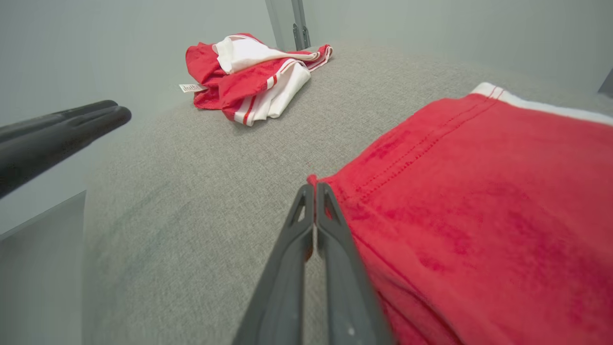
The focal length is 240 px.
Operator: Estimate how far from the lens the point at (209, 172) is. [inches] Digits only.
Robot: 9
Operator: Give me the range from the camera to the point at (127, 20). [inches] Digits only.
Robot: 23
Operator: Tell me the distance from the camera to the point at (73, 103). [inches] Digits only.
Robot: 24
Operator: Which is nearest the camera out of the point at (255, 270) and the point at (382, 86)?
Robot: point at (255, 270)
